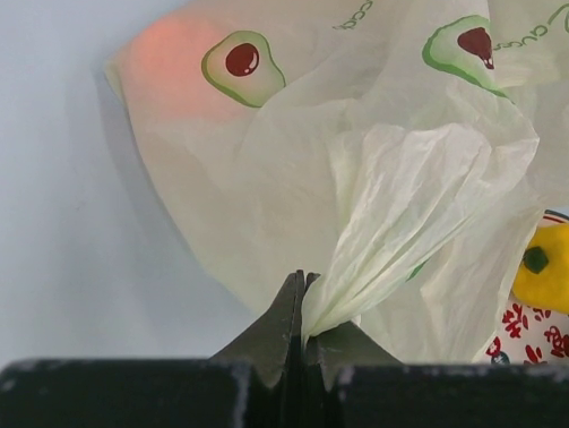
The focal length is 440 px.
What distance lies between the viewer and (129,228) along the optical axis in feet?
1.037

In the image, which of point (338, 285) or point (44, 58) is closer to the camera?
point (338, 285)

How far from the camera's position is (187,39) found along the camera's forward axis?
350 millimetres

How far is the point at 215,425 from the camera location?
0.032 meters

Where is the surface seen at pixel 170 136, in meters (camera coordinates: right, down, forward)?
(-0.084, -0.056, 0.331)

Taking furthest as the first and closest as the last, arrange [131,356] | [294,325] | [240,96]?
1. [240,96]
2. [131,356]
3. [294,325]

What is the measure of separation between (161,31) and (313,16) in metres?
0.120

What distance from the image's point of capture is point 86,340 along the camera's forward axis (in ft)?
0.959

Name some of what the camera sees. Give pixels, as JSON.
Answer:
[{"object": "bag", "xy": [396, 172]}]

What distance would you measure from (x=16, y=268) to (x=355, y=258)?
0.874 ft

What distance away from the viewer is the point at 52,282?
0.297 meters

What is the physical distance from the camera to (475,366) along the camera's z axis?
0.112ft

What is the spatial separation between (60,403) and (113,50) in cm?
36.2

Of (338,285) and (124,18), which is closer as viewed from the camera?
(338,285)

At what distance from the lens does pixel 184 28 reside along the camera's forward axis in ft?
1.158

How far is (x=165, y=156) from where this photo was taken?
1.077 feet

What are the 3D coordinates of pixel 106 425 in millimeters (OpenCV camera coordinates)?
(-13, 15, 33)

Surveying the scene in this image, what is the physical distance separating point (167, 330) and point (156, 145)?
132mm
